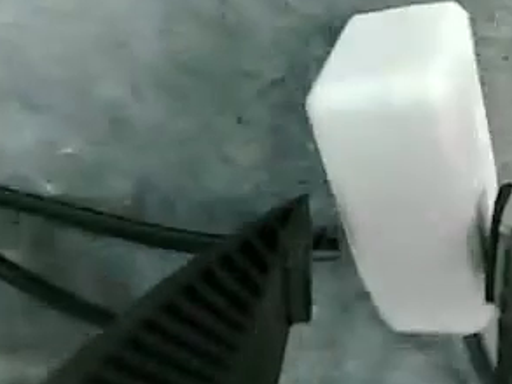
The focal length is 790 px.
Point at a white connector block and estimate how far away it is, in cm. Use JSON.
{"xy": [395, 100], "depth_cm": 10.8}
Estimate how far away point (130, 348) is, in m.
0.09
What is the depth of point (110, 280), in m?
0.16
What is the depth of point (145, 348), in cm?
9.5
